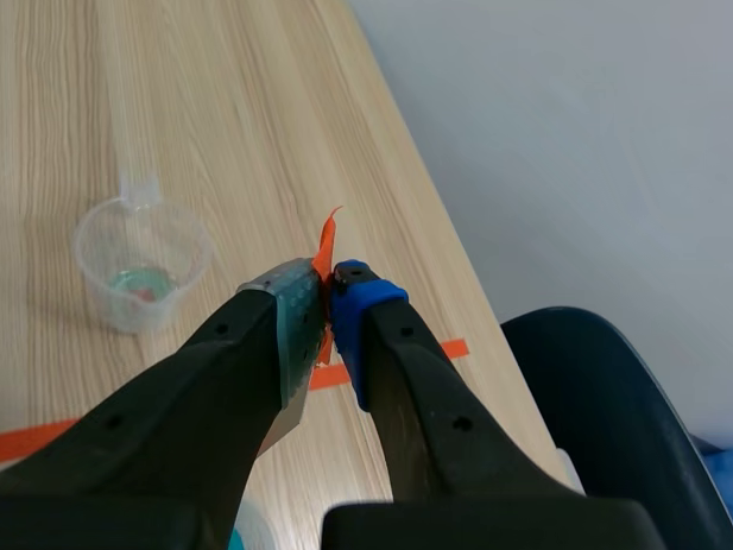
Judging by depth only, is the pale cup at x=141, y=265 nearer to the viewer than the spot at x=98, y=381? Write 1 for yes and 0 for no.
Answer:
0
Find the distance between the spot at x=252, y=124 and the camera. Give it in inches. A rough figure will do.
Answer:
22 inches
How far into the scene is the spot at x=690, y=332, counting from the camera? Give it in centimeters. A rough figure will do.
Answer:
120 centimeters
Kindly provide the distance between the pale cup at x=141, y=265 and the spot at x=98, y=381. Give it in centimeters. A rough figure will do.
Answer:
11 centimeters
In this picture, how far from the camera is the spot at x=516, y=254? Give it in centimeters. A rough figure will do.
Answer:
116 centimeters
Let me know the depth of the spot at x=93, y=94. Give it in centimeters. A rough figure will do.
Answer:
49 centimeters
